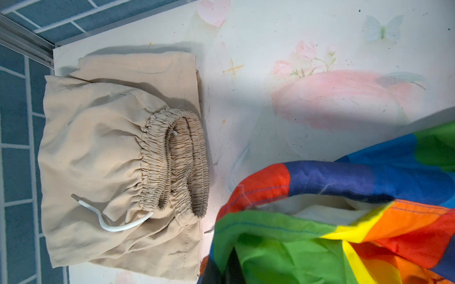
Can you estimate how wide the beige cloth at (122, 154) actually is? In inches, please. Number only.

10

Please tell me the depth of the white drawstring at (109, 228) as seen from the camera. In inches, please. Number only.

8

